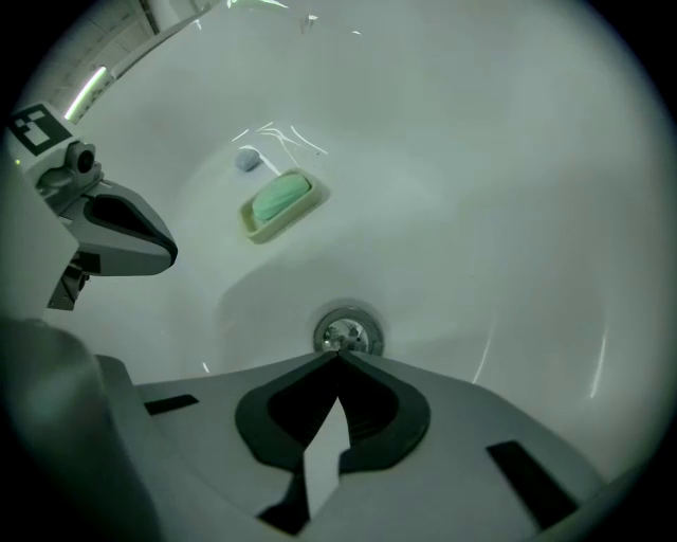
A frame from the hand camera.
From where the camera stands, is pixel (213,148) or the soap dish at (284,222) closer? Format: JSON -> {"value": "soap dish at (284,222)"}
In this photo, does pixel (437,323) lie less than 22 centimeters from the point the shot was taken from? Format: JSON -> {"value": true}
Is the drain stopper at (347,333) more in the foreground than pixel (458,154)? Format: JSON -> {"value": true}
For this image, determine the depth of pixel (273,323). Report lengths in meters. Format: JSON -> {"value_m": 0.187}
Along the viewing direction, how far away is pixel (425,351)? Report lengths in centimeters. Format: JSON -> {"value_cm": 14.3}
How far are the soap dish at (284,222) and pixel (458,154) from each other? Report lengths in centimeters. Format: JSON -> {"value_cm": 30.1}
